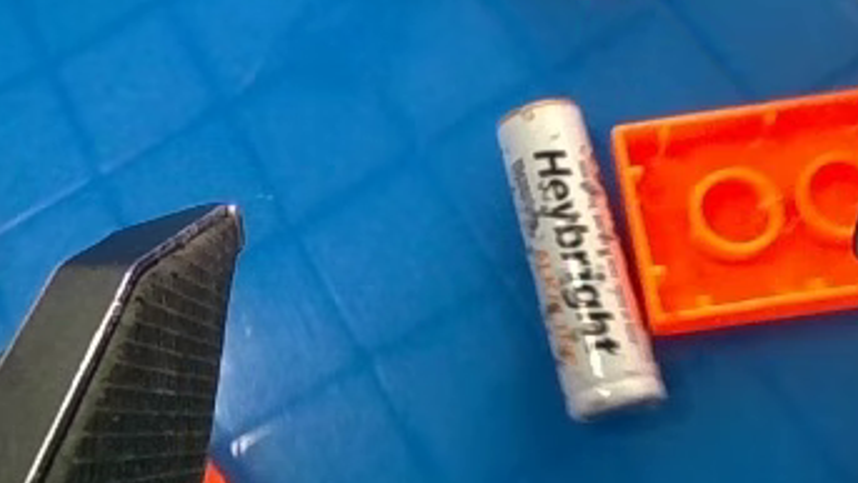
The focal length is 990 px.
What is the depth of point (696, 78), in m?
0.156
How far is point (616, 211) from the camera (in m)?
0.146
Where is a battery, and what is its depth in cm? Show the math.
Pixel: (561, 208)
Endpoints: (529, 106), (619, 409)
Size in pixels = √((619 − 529)² + (409 − 106)²) = 316 px
True size ≈ 4.4 cm
Depth = focal length × true size / size in pixels = 990 × 4.4 / 316 = 13.8 cm
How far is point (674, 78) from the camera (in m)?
0.157
